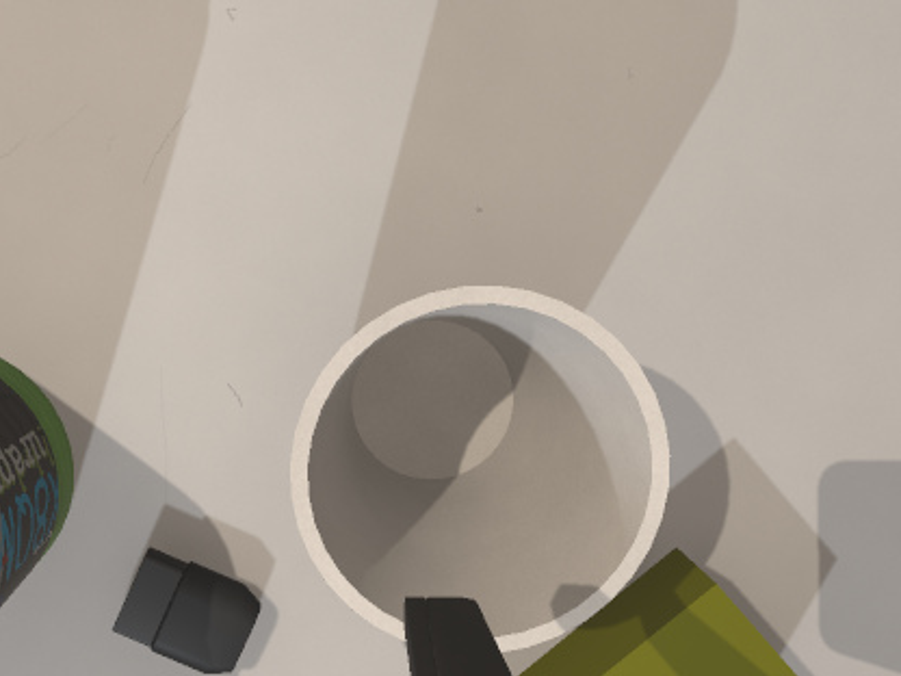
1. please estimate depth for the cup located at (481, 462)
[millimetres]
The depth is 244 mm.
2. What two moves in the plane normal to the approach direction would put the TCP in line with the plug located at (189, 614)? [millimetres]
16 mm to the left and 80 mm down, then it's aligned.
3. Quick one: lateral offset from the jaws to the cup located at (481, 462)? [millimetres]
It comes to 56 mm to the right.
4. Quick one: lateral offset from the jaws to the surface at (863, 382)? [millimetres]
I'd say 150 mm to the right.
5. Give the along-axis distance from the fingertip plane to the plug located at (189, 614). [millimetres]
101 mm in the pointing direction.
